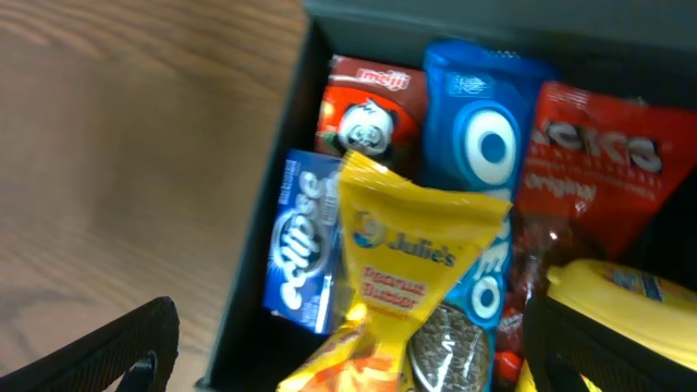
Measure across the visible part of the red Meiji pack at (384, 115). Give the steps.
Real span ≈ 5.2 cm
Endpoints: (323, 101), (421, 124)
Span in the image = √((421 - 323)² + (124 - 101)²) = 101 px
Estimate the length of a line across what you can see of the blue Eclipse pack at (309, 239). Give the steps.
Real span ≈ 7.7 cm
Endpoints: (299, 325), (320, 153)
Span in the image = √((320 - 299)² + (325 - 153)²) = 173 px
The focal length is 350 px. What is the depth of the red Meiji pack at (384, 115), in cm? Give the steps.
Depth = focal length × real span / span in the image = 350 × 5.2 / 101 = 18.0 cm
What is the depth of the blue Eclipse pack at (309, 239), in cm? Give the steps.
Depth = focal length × real span / span in the image = 350 × 7.7 / 173 = 15.6 cm
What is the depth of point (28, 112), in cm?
29.4
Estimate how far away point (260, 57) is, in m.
0.254
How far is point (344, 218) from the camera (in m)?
0.135
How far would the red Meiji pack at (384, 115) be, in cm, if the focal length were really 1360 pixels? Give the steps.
Depth = focal length × real span / span in the image = 1360 × 5.2 / 101 = 70.0 cm
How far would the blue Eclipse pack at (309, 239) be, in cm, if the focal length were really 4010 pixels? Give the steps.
Depth = focal length × real span / span in the image = 4010 × 7.7 / 173 = 178.5 cm
